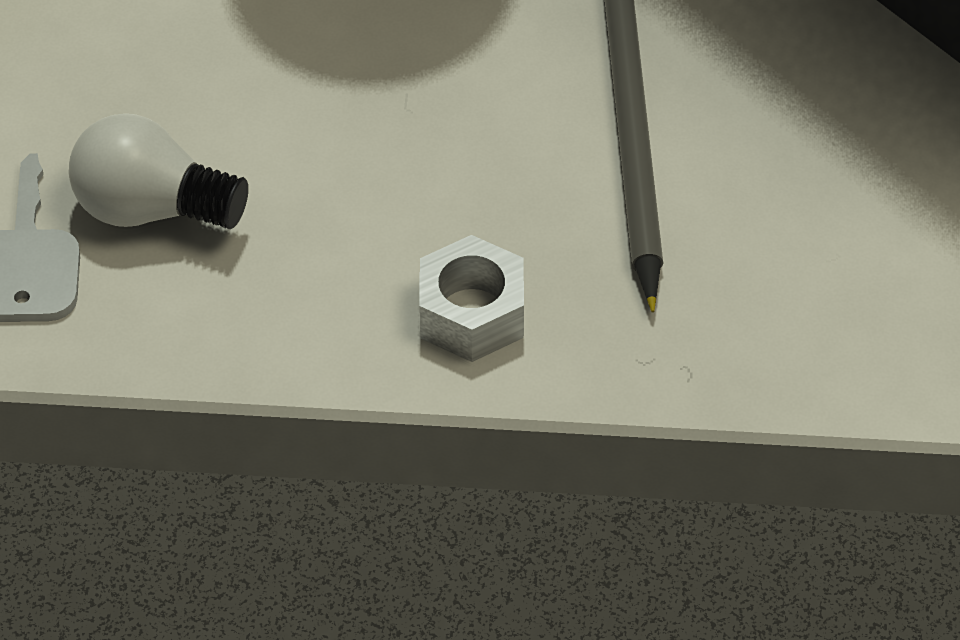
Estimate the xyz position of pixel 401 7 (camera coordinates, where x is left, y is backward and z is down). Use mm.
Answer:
(21, -884, -84)

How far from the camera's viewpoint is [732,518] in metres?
1.746

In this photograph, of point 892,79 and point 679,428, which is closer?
point 679,428

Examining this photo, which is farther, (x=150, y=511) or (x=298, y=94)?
(x=150, y=511)

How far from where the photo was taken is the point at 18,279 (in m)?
0.824

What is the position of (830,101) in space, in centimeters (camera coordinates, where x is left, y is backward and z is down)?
(-9.2, -86.3, -5.7)

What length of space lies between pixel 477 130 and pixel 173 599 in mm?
895

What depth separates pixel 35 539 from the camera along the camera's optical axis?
1739 millimetres

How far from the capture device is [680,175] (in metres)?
0.848

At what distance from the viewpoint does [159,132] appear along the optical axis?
82.5 centimetres

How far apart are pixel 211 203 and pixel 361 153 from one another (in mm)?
51

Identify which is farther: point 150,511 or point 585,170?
point 150,511

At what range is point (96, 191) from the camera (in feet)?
2.688

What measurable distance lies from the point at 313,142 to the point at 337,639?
873 mm

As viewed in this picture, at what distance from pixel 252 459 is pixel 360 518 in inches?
36.60

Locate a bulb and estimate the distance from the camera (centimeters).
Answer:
(148,177), 81.8 centimeters

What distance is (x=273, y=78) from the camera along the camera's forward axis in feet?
2.850

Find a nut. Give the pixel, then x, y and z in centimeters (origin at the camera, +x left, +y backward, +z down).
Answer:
(465, 273), at (0.4, -82.0, -1.2)

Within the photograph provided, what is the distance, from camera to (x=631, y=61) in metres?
0.862
